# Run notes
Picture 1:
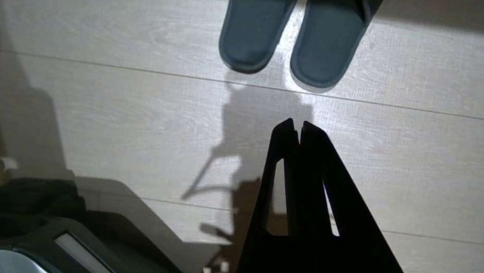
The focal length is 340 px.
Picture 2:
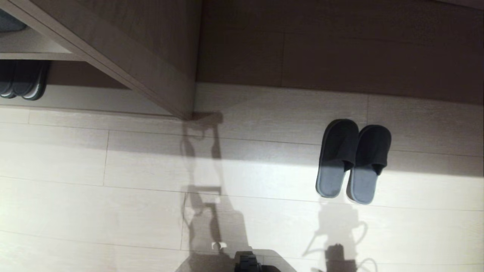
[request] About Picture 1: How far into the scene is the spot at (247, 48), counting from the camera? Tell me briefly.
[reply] It's 483 millimeters away.
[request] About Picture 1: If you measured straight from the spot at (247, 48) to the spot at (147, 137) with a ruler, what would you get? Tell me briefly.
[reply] Looks like 204 millimeters.
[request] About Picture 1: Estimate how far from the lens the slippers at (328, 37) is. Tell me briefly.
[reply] Around 465 millimeters.
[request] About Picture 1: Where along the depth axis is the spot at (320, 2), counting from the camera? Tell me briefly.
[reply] Around 465 millimeters.
